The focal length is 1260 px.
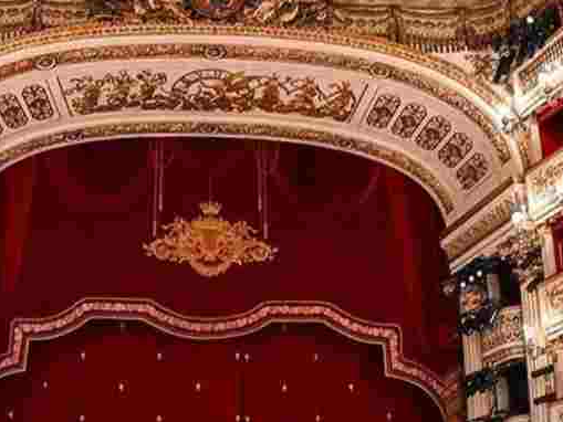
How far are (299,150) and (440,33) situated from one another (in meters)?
3.62

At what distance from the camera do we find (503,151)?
2135 cm

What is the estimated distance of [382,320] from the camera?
23.2 meters

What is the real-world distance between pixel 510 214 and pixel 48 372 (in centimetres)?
861

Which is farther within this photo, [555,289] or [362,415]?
[362,415]

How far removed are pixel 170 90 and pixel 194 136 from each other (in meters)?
1.29

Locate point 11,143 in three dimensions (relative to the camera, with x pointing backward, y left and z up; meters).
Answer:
(-22.68, 4.87, 1.23)

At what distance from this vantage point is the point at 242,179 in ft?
78.9

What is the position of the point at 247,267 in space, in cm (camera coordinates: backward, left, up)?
(-2348, 64, -106)

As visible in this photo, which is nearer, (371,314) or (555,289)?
(555,289)

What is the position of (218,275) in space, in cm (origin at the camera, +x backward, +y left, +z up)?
(-2336, 117, -120)

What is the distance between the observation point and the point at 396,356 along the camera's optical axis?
2306 centimetres

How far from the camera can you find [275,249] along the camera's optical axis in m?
23.7

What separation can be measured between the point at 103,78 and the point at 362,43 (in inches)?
181

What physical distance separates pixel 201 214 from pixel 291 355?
3.13 m

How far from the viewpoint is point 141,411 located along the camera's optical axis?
22605 millimetres

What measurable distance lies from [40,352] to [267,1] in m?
7.45

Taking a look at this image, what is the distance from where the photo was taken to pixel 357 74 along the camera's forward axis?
22182mm

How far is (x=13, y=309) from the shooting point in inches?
873

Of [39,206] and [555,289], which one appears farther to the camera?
[39,206]

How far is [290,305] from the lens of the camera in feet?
76.3
